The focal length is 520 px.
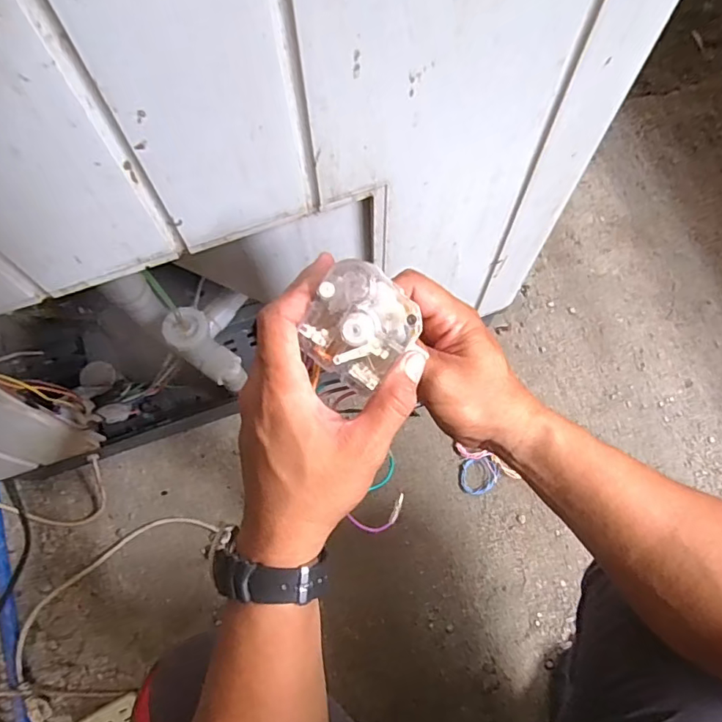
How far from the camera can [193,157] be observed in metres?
0.347

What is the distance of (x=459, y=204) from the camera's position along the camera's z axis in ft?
1.623

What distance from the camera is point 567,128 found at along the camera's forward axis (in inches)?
17.80

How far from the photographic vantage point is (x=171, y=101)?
31.3 centimetres

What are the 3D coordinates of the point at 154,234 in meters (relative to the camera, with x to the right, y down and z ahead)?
(-0.143, -0.083, 0.390)

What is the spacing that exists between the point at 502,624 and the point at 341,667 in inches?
9.24

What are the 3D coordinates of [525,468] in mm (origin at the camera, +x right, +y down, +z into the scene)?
(115, 76, 349)

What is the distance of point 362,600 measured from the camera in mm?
703

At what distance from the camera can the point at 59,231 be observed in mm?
359

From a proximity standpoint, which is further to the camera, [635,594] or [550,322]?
[550,322]

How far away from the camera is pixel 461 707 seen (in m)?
0.645

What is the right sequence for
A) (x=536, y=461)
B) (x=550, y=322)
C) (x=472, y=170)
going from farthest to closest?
(x=550, y=322) → (x=472, y=170) → (x=536, y=461)

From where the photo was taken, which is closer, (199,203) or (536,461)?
(536,461)

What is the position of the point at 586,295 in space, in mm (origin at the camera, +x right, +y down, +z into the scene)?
(382, -101, 893)

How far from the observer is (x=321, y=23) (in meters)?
0.304

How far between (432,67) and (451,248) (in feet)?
0.706

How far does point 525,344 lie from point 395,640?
506 mm

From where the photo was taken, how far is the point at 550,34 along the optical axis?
0.370 meters

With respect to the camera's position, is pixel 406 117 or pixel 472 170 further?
pixel 472 170

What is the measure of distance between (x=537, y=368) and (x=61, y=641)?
81.3 cm

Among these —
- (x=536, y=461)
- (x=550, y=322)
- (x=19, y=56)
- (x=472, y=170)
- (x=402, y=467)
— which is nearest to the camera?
(x=19, y=56)

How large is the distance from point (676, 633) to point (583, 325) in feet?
2.069

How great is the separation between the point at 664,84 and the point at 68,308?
115.2cm
